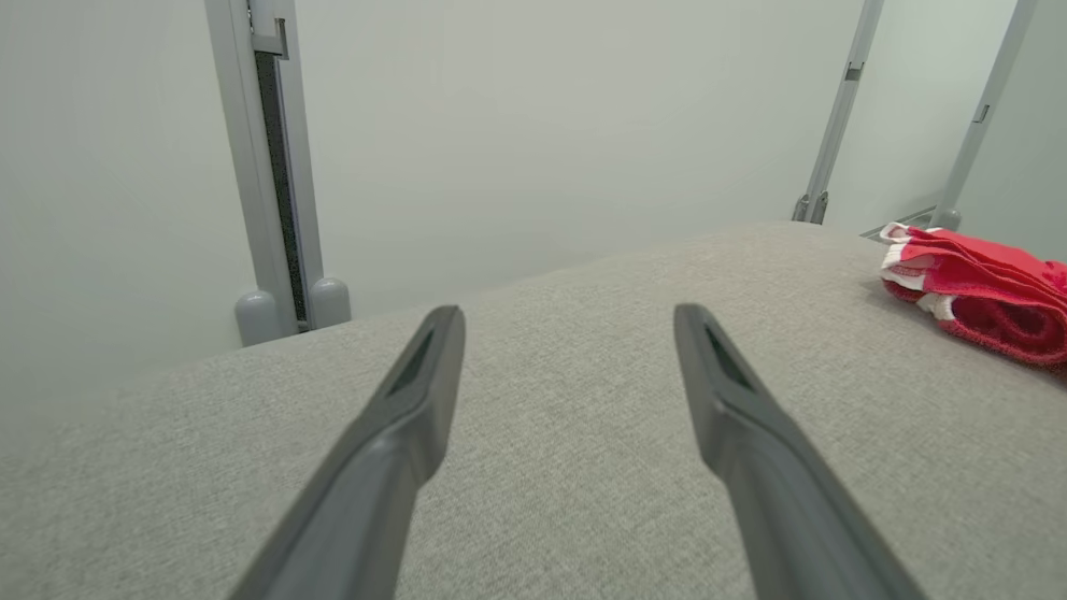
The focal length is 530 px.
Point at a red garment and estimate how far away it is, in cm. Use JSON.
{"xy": [1028, 305], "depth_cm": 30.2}
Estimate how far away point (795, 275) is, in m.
0.420
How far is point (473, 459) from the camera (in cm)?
21.0
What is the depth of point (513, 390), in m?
0.252
